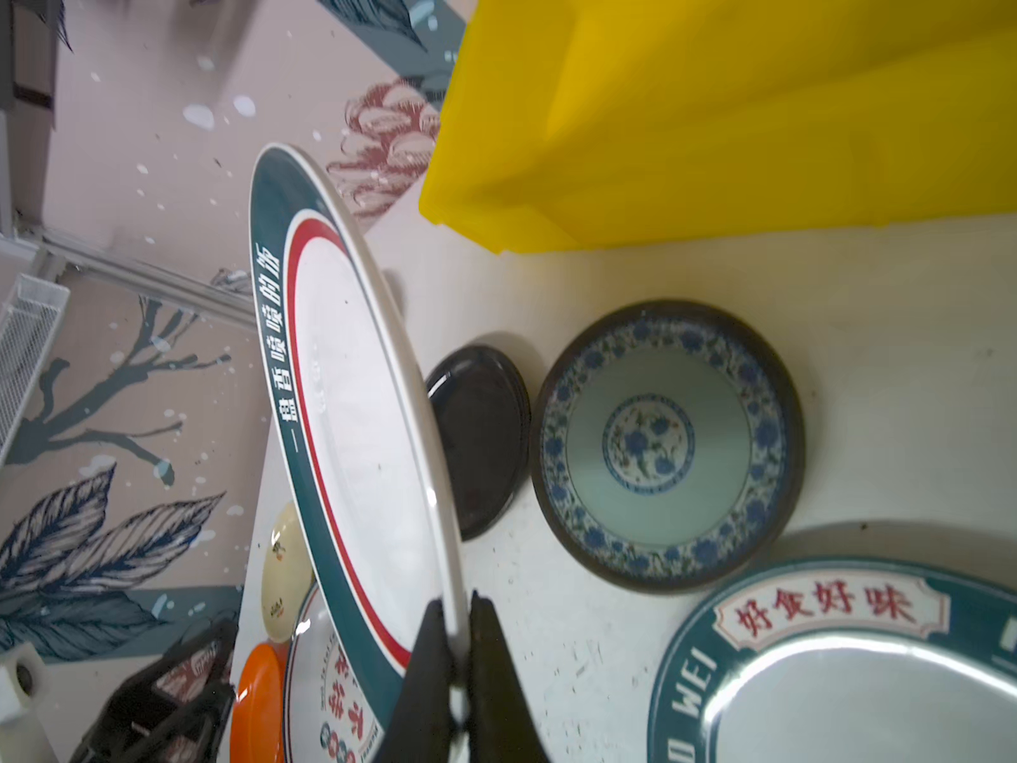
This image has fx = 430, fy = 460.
i need the depth for the blue-patterned dish at (667, 449)
roughly 240 mm
Quick check: width of the blue-patterned dish at (667, 449)?
roughly 147 mm
Which has the larger depth value, the yellow plastic bin at (570, 75) or the lettered plate at (850, 660)?
the yellow plastic bin
Find the real distance, not the image one, between the lettered plate at (850, 660) and the yellow plastic bin at (570, 75).
roughly 409 mm
